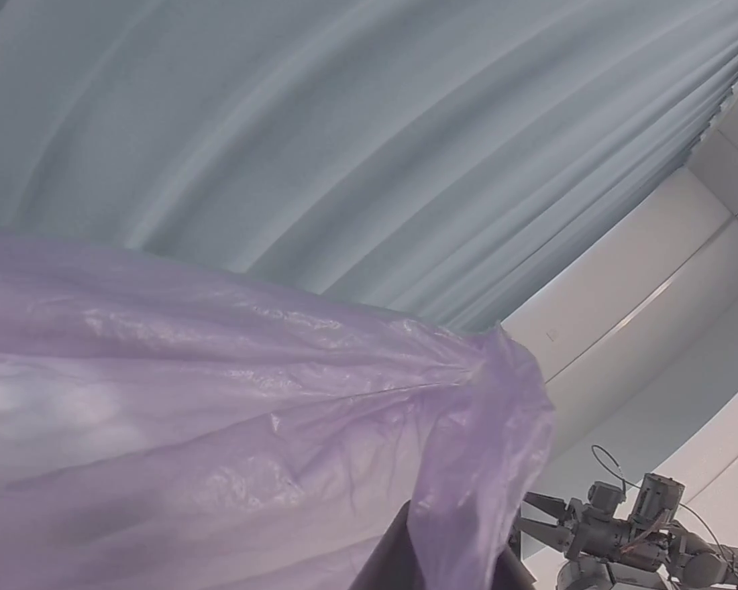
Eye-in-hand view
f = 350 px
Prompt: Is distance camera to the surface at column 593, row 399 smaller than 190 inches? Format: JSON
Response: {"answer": true}

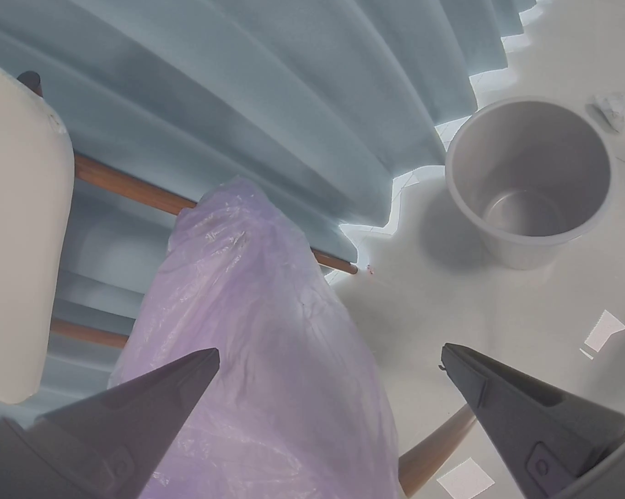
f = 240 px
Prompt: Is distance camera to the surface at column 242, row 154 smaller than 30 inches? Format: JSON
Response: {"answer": true}

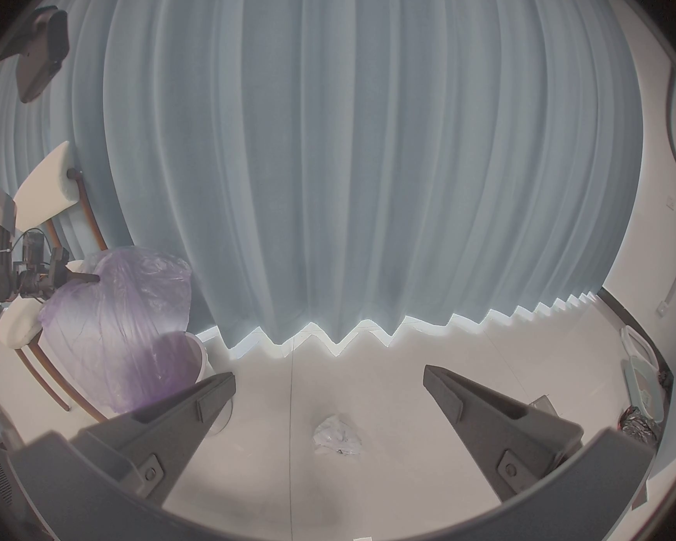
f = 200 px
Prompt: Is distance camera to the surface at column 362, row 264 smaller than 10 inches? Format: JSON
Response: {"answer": false}

